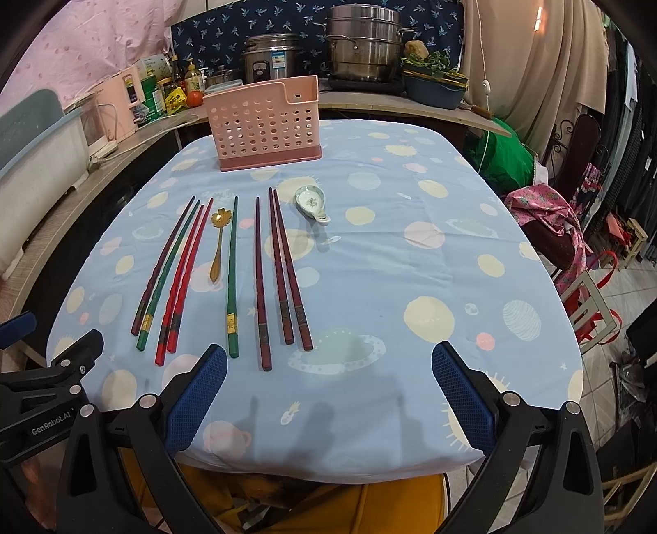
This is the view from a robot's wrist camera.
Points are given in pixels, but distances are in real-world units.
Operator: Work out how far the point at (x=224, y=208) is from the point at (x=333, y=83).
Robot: 73.1 cm
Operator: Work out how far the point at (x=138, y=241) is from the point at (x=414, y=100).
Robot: 90.5 cm
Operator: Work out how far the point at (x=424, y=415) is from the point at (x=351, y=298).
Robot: 11.9 cm
